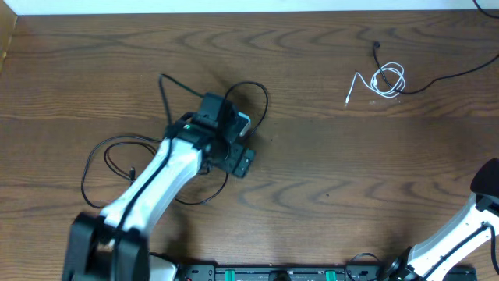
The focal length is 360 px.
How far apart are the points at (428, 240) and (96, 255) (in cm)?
57.1
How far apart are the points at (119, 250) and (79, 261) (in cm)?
6.0
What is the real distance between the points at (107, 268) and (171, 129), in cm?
23.0
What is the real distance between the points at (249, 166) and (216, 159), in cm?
8.4
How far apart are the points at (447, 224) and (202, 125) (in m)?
0.469
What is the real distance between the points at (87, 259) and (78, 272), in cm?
2.4
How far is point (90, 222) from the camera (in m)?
0.428
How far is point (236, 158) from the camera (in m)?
0.744
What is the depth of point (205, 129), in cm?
59.4
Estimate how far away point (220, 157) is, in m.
0.708
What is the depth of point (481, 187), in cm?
53.0
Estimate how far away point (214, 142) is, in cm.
60.1
